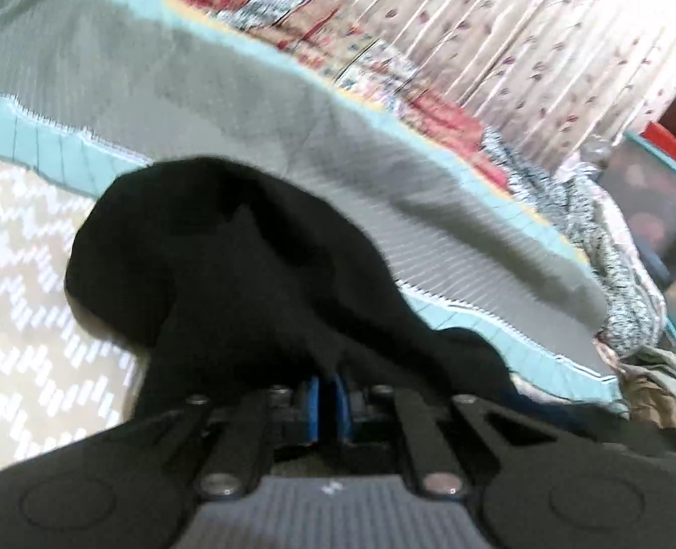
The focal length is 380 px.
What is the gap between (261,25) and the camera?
65.1 centimetres

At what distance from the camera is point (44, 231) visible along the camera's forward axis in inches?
8.92

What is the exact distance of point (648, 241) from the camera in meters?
0.906

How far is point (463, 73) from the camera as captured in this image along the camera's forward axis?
1.087m

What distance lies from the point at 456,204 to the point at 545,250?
0.741 feet

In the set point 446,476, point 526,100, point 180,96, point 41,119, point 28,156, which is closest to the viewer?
point 446,476

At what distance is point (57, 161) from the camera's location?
279 millimetres

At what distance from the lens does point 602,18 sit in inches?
33.22

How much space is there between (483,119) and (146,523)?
141.7cm

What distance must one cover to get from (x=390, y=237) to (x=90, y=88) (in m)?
0.445

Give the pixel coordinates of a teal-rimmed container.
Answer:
[660, 179]

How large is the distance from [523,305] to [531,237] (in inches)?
5.17

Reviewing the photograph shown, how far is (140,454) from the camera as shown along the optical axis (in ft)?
0.202

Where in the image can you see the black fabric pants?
(221, 281)

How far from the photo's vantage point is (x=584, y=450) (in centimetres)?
6.0

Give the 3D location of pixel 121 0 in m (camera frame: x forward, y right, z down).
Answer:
(0.398, -0.336, -0.436)

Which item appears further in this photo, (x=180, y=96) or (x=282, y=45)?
(x=282, y=45)

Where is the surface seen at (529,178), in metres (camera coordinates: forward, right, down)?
(1.005, 0.575, -0.293)
